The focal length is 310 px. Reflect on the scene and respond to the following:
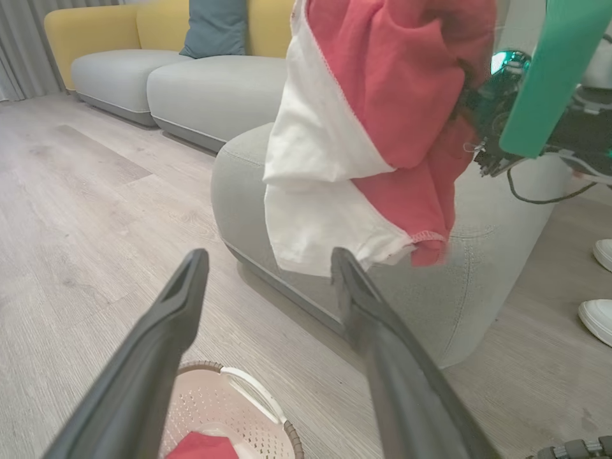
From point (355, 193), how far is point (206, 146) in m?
1.361

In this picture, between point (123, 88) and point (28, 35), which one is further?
point (28, 35)

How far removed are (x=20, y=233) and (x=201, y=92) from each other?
84.7 cm

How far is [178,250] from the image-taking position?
870mm

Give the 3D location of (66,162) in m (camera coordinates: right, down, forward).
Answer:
(-1.164, -0.327, 1.398)

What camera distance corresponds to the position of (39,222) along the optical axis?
979 millimetres

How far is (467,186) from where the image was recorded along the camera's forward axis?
44.2 centimetres

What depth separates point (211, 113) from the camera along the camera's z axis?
4.195 ft

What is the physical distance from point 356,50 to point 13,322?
0.908m

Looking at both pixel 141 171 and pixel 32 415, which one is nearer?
pixel 32 415

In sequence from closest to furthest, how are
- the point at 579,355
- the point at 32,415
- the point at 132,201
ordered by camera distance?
the point at 32,415
the point at 579,355
the point at 132,201

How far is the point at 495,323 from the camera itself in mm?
698

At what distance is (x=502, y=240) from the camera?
1.359 feet

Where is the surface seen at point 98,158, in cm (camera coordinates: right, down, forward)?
(-102.2, -35.0, 143.7)

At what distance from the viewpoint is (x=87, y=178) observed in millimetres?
1248

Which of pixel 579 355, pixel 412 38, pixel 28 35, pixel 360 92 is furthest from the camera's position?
pixel 28 35

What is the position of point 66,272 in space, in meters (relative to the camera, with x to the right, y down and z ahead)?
(-0.649, 0.118, 0.789)

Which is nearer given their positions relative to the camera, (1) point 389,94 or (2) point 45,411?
(1) point 389,94

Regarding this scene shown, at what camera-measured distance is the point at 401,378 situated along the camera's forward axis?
0.065 m

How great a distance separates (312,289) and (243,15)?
171.6cm

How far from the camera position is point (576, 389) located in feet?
1.907

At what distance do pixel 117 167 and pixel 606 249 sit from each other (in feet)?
5.716

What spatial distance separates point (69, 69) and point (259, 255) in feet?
9.185
